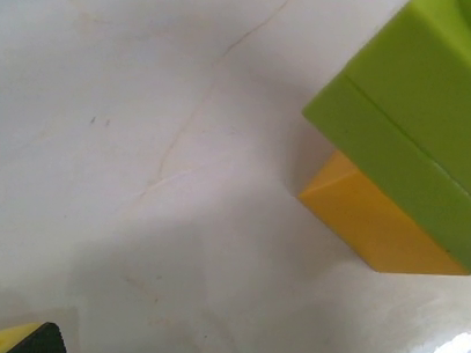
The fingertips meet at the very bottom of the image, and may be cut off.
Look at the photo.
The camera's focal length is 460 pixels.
Straight-line range from the fingertips to the orange brick at (383, 230): 3 centimeters.
